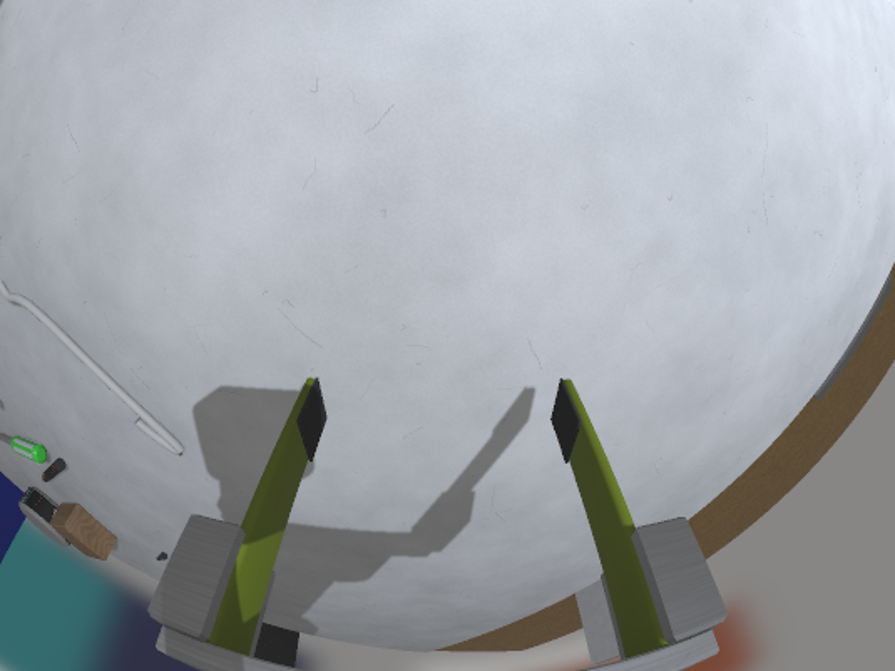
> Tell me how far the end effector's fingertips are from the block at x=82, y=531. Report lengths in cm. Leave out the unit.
40.8
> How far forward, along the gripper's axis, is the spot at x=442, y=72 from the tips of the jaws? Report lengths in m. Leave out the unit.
0.011
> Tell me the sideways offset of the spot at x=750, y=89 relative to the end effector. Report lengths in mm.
right: 113
